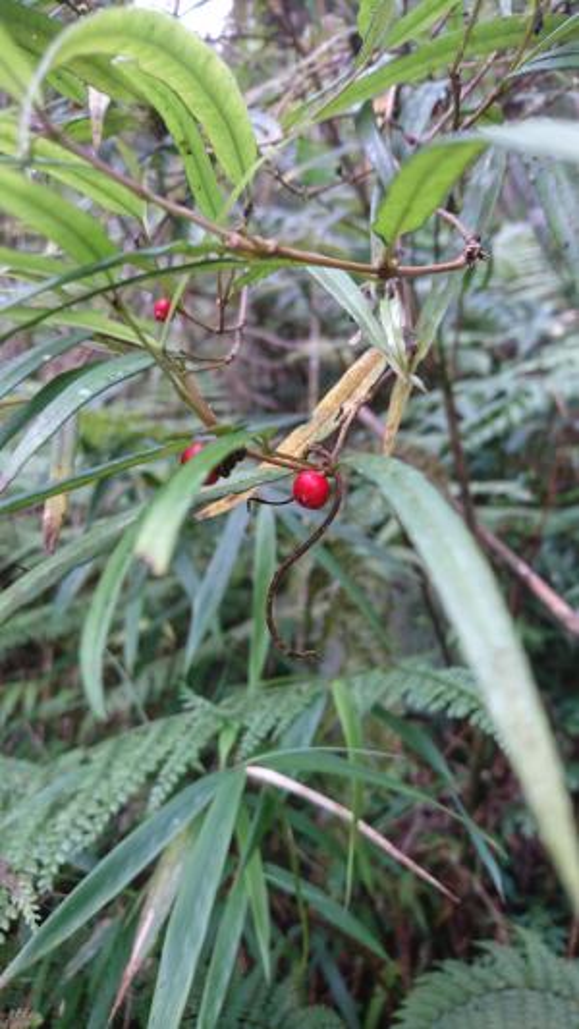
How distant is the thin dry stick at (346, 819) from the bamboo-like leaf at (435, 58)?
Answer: approx. 32.3 cm
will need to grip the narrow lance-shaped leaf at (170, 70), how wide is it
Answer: approx. 1.5 cm
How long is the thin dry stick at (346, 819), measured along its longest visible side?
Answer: approx. 10.1 cm
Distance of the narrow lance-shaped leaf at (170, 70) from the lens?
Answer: approx. 37.7 cm
